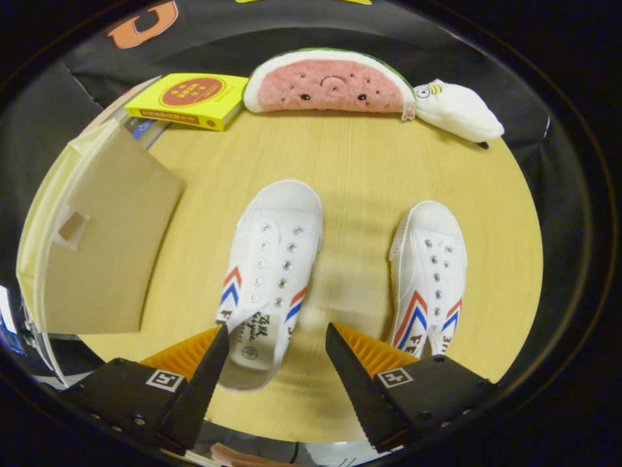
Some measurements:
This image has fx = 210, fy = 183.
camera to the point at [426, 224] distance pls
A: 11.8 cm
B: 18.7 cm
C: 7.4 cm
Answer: B
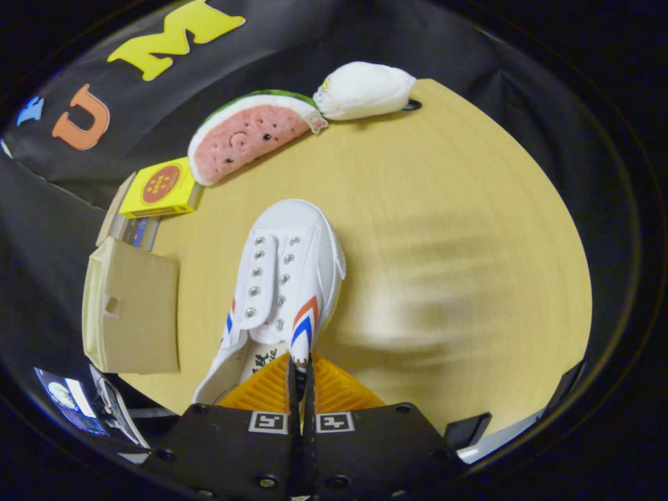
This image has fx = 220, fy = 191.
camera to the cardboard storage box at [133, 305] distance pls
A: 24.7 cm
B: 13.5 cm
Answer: A
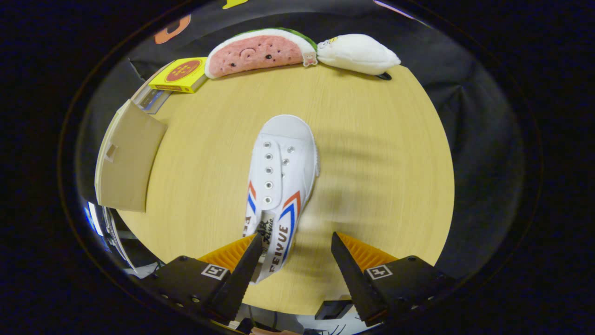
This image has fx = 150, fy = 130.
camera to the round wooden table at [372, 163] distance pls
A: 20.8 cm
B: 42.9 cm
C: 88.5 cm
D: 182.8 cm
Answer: A
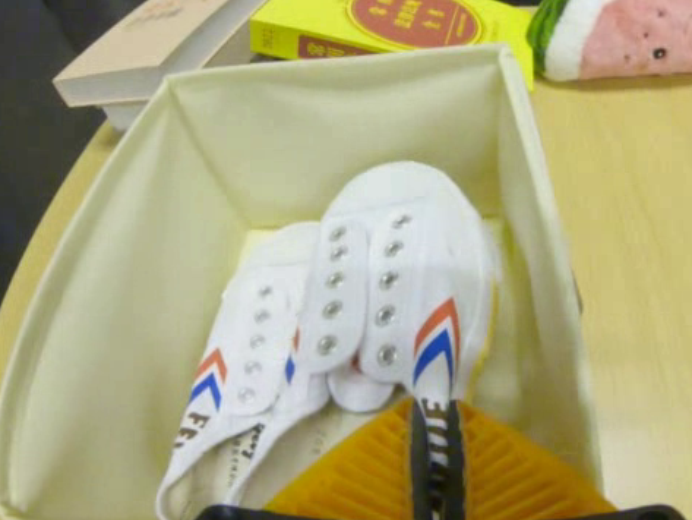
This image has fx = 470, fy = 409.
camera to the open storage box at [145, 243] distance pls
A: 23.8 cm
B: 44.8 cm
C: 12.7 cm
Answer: A
